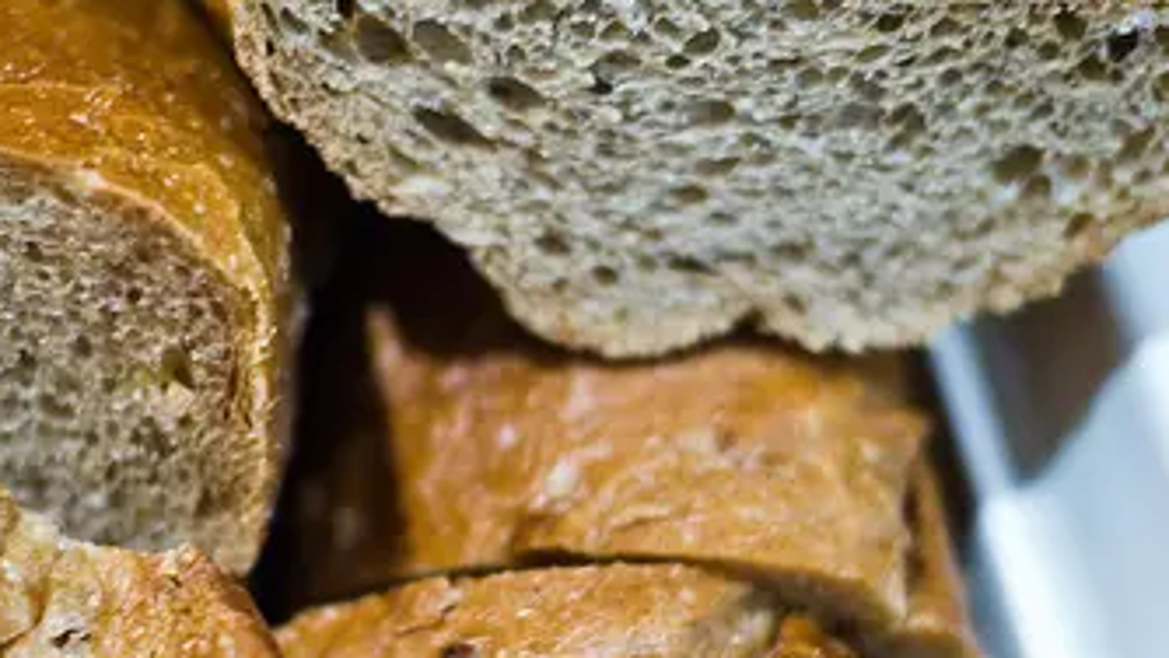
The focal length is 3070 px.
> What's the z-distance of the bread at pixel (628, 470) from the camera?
293 millimeters.
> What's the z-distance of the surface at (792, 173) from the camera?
289 millimeters.
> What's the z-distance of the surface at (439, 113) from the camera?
286 millimeters.
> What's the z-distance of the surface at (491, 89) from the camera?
283 millimeters.
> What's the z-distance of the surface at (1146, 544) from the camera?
294 millimeters.
